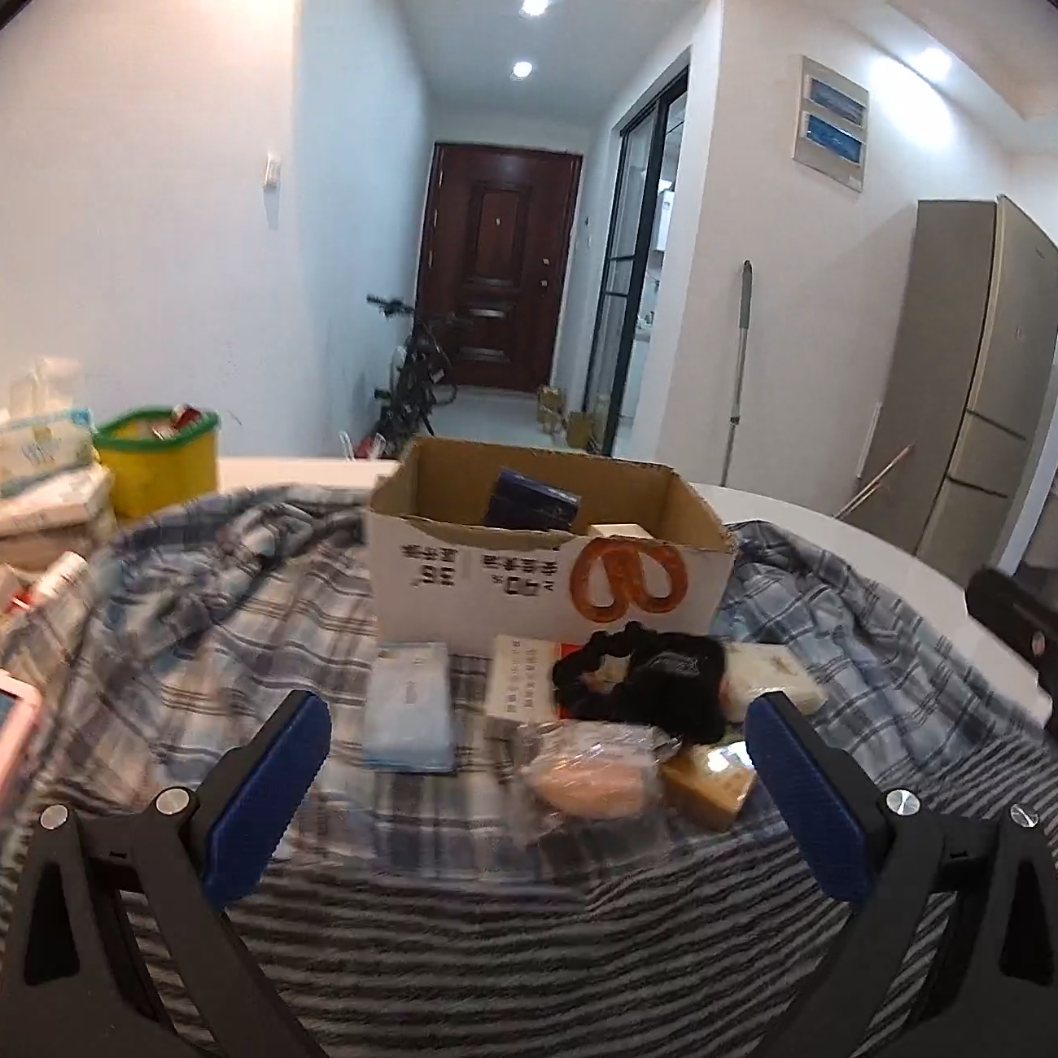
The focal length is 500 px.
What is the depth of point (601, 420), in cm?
283.3
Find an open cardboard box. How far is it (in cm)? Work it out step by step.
Position in the image: (539, 570)
Edges: (368, 537), (728, 576)
Size in the image = sqrt((728 - 368)^2 + (576 - 537)^2) = 362 px
Real size: about 20.4 cm
Depth = focal length * real size / size in the image = 500 * 20.4 / 362 = 28.2 cm
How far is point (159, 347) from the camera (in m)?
0.692
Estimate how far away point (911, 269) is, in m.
1.320
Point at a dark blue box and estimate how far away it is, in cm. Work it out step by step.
Position in the image: (531, 500)
Edges: (490, 495), (574, 520)
Size in the image = sqrt((574 - 490)^2 + (520 - 495)^2) = 88 px
Real size: about 5.0 cm
Depth = focal length * real size / size in the image = 500 * 5.0 / 88 = 28.4 cm
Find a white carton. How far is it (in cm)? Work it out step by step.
Position in the image: (519, 683)
Edges: (488, 677), (550, 684)
Size in the image = sqrt((550 - 488)^2 + (684 - 677)^2) = 62 px
Real size: about 3.3 cm
Depth = focal length * real size / size in the image = 500 * 3.3 / 62 = 26.6 cm
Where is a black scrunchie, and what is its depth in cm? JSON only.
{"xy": [645, 675], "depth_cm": 22.8}
